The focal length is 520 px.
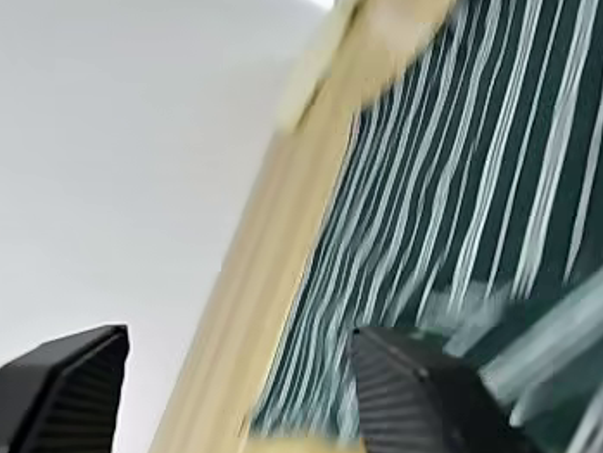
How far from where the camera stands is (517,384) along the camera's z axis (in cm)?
20.0

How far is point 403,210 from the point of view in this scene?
0.347 metres

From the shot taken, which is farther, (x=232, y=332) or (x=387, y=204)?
(x=232, y=332)

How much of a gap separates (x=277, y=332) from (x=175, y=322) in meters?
0.302

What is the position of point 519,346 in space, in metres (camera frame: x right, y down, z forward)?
(0.082, 0.047, 0.210)

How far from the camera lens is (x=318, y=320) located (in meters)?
0.388

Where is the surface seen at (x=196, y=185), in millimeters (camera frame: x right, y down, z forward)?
(-158, -61, 777)

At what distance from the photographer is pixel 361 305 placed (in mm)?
338

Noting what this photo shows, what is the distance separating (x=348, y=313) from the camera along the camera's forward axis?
352 mm

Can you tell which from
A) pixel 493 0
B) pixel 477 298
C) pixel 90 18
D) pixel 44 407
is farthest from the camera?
pixel 90 18

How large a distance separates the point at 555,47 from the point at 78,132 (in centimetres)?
62.4

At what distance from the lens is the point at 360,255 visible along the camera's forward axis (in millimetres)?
376

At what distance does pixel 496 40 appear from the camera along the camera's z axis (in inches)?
13.23

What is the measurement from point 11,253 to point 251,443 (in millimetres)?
437

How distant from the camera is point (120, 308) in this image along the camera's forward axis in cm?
67.9

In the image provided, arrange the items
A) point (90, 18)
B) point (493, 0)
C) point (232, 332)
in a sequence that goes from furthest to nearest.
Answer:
1. point (90, 18)
2. point (232, 332)
3. point (493, 0)

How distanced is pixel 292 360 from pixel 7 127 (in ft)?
1.787

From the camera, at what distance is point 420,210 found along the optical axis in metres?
0.325

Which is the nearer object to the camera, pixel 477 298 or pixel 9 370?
pixel 9 370

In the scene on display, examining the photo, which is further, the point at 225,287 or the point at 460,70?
the point at 225,287

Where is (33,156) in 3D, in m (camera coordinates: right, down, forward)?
(-0.367, -0.097, 0.689)

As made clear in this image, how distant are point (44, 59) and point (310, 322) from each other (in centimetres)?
59.0

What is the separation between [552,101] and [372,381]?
0.712 feet
